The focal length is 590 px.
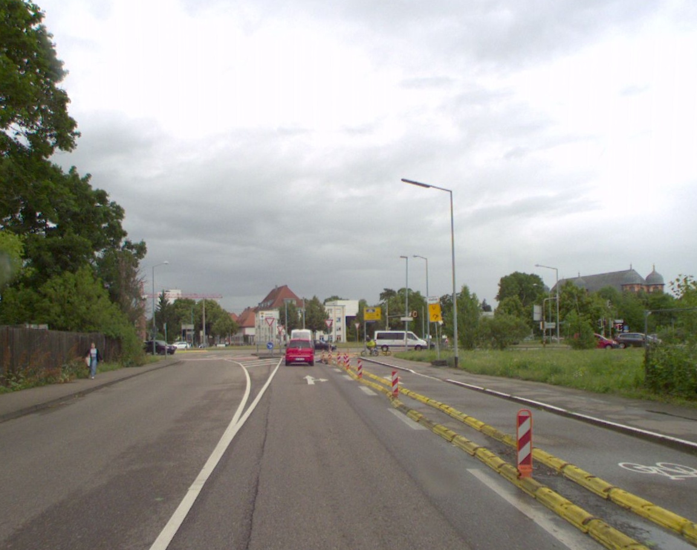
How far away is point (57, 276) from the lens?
3942cm

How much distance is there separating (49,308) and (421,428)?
102ft

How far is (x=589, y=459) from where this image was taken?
7.39 meters

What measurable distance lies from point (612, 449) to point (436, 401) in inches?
217

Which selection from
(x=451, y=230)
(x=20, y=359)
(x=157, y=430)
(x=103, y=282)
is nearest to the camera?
(x=157, y=430)

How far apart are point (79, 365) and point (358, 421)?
65.4ft

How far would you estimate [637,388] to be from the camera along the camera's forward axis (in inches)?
570

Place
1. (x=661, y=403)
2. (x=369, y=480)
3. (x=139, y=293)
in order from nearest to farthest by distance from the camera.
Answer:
(x=369, y=480)
(x=661, y=403)
(x=139, y=293)

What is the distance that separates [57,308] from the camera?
113ft

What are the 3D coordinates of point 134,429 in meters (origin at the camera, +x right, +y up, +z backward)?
(-3.86, -2.71, -9.82)

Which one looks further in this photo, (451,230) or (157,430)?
(451,230)

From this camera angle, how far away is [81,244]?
124 feet

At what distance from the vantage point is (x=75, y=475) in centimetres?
631

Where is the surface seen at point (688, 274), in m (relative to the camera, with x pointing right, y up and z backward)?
(7.53, -0.08, -14.33)

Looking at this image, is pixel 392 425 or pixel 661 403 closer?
pixel 392 425

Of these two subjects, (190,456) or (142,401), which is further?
(142,401)

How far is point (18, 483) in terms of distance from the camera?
5939mm

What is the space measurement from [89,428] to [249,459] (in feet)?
15.4

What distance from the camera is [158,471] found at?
6.45m

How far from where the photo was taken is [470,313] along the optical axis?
53.3 meters

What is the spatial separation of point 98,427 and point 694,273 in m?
13.1

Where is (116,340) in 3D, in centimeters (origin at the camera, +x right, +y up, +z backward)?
(-1452, -400, -3460)

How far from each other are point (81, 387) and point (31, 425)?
29.6ft
